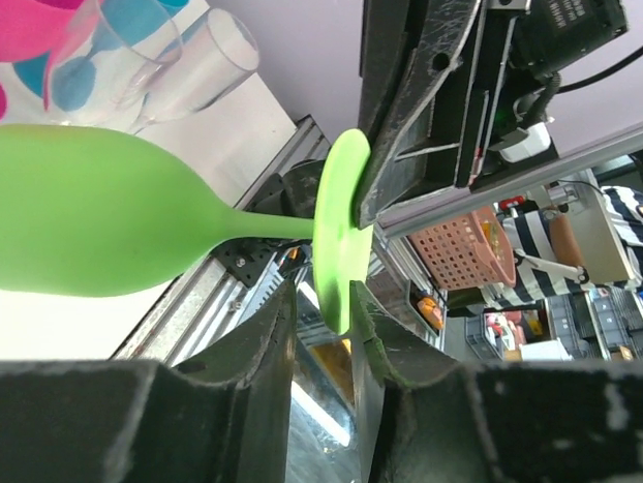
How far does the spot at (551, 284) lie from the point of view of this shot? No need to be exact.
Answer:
128 cm
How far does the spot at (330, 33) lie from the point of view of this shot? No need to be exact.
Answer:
68 cm
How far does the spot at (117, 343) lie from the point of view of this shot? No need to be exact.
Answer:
37 cm
